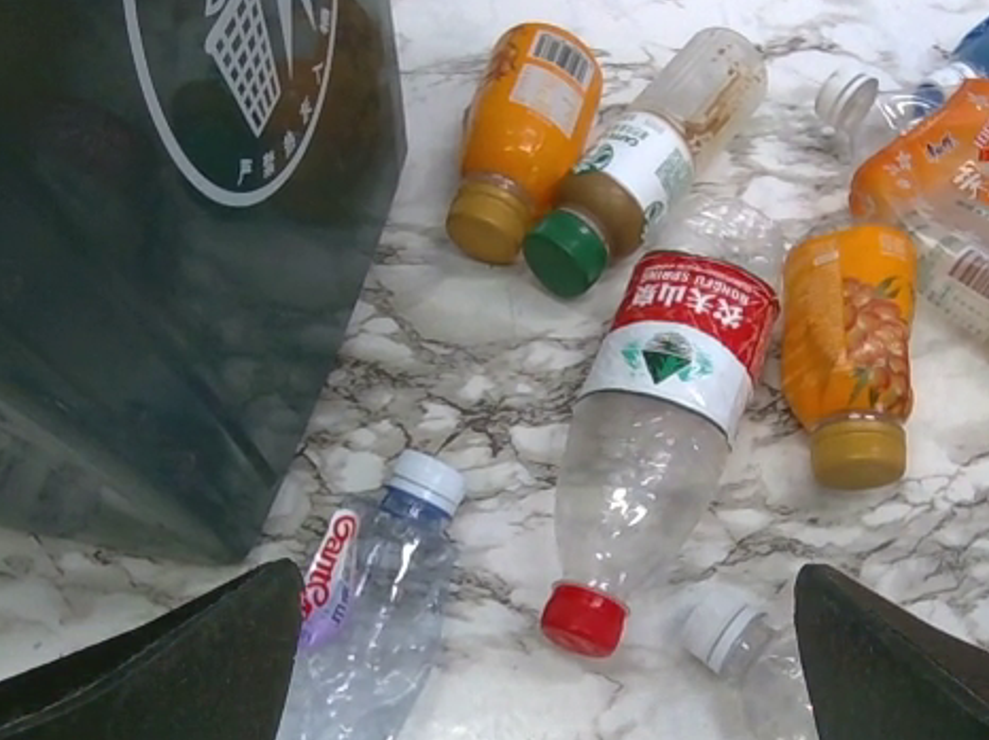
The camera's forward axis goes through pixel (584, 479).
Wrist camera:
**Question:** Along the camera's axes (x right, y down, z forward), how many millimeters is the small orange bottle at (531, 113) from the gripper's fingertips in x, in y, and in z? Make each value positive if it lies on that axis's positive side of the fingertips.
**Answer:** (-19, -199, 258)

